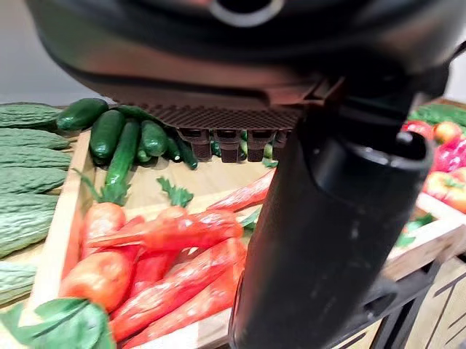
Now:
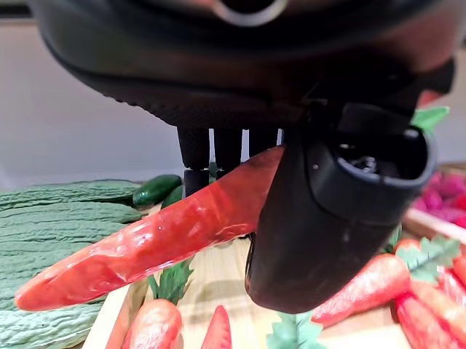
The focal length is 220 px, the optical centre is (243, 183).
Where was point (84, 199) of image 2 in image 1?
[0, 125]
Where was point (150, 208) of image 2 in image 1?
[78, 134]
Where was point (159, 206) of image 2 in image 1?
[89, 131]
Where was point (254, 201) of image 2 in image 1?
hidden
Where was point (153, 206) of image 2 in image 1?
[81, 132]
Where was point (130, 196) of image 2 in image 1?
[52, 121]
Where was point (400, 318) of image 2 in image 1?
hidden
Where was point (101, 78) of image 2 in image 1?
on the gripper
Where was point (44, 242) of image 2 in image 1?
out of view
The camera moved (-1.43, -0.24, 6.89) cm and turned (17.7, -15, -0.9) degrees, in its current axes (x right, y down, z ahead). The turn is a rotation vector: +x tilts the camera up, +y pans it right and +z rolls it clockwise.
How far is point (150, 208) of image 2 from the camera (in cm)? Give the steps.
Same point in image 1: (78, 134)
Lens distortion: small
Without the rotation = (78, 134) rotated by (-17.7, 15, 0.9) degrees = (157, 203)
Parallax in x = 157 - 150 = 7 px, too small to triangulate
Estimated depth: about 38.1 cm
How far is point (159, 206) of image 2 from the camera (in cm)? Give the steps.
Same point in image 1: (89, 131)
Lens distortion: small
Without the rotation = (89, 131) rotated by (-17.7, 15, 0.9) degrees = (166, 201)
Parallax in x = 166 - 159 = 7 px, too small to triangulate
Estimated depth: about 37.6 cm
